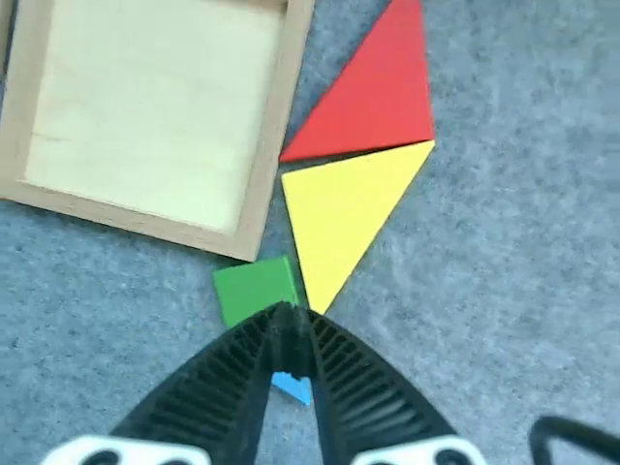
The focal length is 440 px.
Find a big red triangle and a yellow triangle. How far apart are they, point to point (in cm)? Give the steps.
Big red triangle: pixel (375, 107), depth ≈ 18.6 cm
Yellow triangle: pixel (341, 202), depth ≈ 19.0 cm
Difference across the image ≈ 4.3 cm
Depth difference = 19.0 − 18.6 = 0.4 cm
Total distance = √(difference across the image² + depth difference²) = √(4.3² + 0.4²) = 4.3 cm
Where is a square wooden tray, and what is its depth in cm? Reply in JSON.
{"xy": [147, 107], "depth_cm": 19.4}
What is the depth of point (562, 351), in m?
0.204
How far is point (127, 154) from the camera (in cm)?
19.5
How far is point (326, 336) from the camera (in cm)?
11.1
